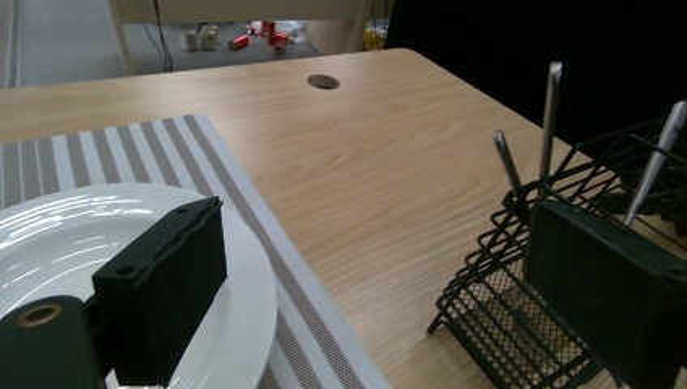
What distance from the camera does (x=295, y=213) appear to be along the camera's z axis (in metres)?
0.322

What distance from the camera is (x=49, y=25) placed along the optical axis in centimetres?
206.0

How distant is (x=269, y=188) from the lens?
34.0 cm

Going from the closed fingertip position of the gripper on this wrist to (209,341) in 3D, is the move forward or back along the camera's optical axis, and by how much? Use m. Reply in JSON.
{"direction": "forward", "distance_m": 0.094}

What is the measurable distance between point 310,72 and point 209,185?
0.291 metres

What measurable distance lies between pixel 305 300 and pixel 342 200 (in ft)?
0.378

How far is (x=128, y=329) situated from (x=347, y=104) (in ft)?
1.487

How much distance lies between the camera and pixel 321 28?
2.259 metres

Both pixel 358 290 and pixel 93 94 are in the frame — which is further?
pixel 93 94

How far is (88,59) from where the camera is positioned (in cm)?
184.1

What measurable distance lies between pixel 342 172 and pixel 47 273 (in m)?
0.254

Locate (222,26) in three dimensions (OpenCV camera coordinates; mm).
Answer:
(-838, -1167, 2428)

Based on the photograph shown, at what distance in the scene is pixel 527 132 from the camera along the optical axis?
1.668ft

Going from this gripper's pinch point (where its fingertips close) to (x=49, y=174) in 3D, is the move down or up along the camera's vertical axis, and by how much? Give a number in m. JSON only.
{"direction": "up", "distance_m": 0.026}

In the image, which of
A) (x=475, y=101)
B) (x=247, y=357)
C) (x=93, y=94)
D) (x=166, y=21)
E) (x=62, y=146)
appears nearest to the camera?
(x=247, y=357)

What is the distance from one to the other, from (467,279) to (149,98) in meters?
0.414

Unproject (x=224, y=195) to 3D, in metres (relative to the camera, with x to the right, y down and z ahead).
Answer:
(-0.110, 0.000, 0.324)

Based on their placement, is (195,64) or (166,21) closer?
(166,21)

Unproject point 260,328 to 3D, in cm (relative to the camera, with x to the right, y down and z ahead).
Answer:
(-4.8, 7.7, 20.2)

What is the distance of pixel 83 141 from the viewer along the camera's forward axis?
34.9 cm

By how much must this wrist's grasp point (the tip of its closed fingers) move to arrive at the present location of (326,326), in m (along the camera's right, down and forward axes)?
(-0.021, 0.085, 0.132)

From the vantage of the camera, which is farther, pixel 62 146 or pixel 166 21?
pixel 166 21

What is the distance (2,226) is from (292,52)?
2255 mm

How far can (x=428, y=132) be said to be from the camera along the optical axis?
46.4 centimetres

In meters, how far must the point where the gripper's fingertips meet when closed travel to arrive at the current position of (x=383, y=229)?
0.213

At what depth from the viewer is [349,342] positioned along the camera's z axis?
0.785 feet

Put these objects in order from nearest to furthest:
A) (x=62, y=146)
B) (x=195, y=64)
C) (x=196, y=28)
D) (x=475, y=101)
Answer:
(x=62, y=146) < (x=475, y=101) < (x=195, y=64) < (x=196, y=28)
